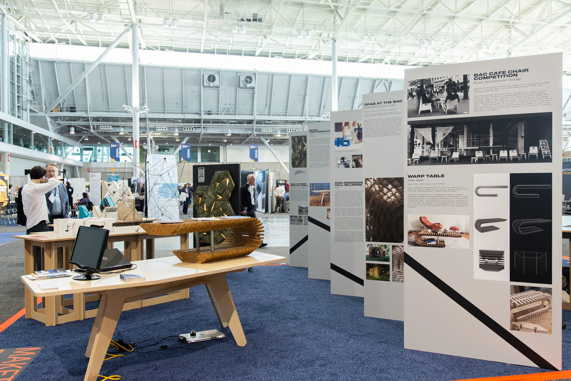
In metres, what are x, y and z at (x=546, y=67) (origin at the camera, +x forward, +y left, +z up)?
(2.54, -1.80, 0.85)

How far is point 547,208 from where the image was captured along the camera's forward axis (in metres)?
2.53

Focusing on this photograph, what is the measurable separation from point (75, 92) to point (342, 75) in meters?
13.3

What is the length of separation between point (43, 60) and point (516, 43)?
68.2ft

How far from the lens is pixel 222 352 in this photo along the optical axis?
2816 mm

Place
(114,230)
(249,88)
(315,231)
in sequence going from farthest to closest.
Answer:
(249,88) → (315,231) → (114,230)

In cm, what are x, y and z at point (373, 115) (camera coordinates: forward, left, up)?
(354, -85, 72)

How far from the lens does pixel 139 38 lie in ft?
52.3

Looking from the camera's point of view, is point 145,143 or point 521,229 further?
point 145,143

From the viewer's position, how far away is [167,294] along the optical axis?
4227 mm

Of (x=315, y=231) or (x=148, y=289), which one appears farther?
(x=315, y=231)

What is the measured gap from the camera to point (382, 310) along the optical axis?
3.60 m

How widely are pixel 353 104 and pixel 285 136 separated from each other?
4.83m

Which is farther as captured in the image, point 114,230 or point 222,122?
point 222,122

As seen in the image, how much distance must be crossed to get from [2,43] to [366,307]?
15.8m

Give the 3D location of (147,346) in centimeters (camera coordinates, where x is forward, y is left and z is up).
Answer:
(293, 110, -124)

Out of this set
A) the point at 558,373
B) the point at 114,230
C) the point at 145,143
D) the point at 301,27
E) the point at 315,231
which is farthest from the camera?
the point at 145,143

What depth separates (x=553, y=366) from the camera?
2518 millimetres

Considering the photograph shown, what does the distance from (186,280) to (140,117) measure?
724 inches

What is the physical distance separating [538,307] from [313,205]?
302 cm

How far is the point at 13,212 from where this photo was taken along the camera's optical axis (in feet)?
45.5

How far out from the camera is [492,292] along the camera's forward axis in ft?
8.66

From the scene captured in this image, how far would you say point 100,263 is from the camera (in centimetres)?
229
